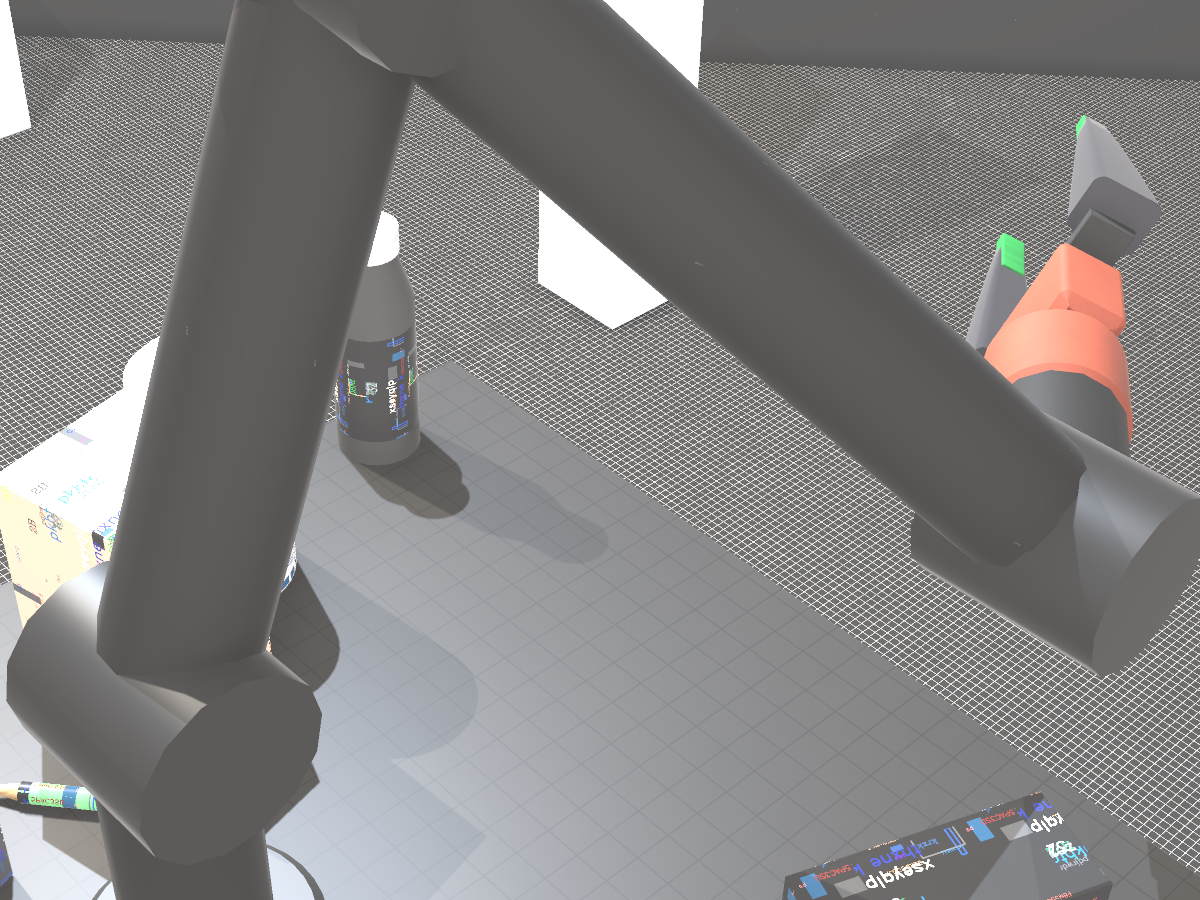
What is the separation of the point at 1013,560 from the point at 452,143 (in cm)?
250.7

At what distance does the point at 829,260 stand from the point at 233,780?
0.249 meters

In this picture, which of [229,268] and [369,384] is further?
[369,384]

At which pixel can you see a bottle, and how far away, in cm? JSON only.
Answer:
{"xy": [380, 362], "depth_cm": 91.5}

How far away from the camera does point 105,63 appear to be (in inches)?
127.44

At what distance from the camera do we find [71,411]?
8.112 feet

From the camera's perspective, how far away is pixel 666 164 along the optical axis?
1.777ft

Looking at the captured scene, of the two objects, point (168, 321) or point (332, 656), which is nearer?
point (168, 321)

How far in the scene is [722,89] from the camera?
322.5 cm

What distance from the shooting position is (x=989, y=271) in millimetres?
905

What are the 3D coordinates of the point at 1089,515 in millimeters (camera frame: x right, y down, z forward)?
(162, 22, 623)

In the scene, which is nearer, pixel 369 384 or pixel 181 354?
pixel 181 354

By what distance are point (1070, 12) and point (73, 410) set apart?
1.819m

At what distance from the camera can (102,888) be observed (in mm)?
702

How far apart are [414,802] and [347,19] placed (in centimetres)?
39.2

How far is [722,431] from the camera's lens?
2.477m

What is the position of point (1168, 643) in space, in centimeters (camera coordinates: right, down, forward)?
(66.2, 22.5, 218.6)

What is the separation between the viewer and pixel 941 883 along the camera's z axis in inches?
21.91
